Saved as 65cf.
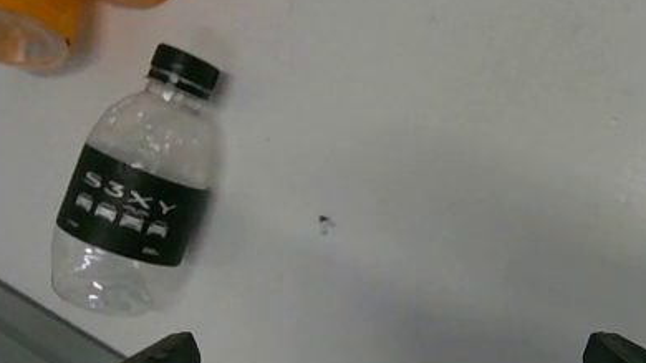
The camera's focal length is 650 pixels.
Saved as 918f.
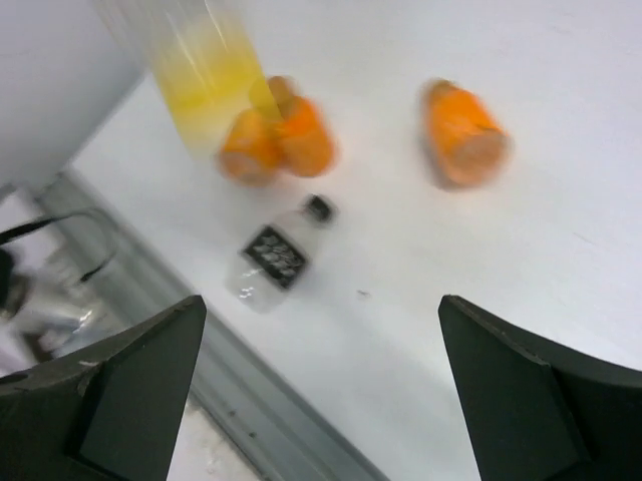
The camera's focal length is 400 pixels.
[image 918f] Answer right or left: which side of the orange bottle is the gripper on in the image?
left

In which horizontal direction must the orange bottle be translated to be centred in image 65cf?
right

